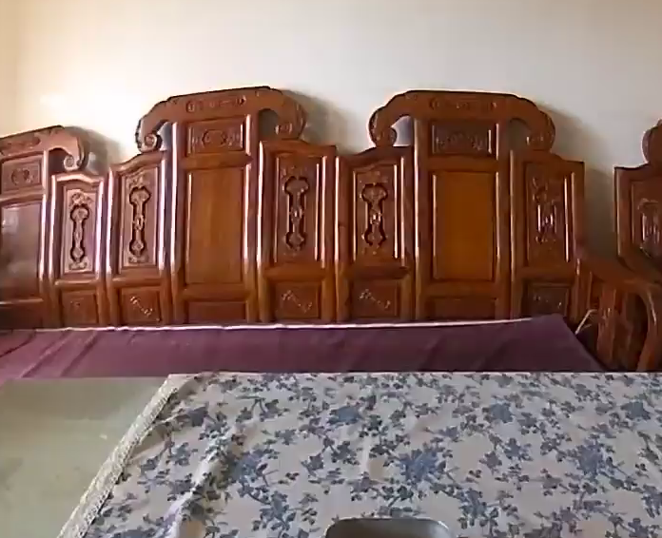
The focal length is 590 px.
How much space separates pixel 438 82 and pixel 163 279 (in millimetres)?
983

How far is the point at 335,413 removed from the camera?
86.5 cm

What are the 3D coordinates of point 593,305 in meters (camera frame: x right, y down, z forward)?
(0.677, 0.078, 1.410)

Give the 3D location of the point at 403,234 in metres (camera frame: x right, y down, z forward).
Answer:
(0.200, -0.099, 1.631)

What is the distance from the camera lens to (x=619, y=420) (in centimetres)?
79.6

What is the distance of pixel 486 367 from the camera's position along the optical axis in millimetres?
1272

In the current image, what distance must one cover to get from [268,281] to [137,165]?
1.839ft

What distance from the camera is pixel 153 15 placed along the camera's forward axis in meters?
1.676

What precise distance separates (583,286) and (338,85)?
0.906m

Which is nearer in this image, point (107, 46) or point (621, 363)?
point (621, 363)

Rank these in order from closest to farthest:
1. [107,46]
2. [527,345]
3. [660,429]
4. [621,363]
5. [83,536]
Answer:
[83,536] < [660,429] < [621,363] < [527,345] < [107,46]

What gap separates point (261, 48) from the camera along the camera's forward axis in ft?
5.475

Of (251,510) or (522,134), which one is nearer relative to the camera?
(251,510)

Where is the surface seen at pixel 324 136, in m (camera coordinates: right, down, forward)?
(-0.025, -0.394, 1.705)

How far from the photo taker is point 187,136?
1.701m

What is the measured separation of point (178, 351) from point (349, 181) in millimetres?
658

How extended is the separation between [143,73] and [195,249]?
60.0 cm

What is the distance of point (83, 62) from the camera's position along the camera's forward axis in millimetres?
1727

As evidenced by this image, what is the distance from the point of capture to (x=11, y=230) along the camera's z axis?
1783mm

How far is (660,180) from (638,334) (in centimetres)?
67.7

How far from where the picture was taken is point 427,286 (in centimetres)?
161.9

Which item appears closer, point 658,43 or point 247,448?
point 247,448

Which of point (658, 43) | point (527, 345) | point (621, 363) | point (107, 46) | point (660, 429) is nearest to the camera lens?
point (660, 429)
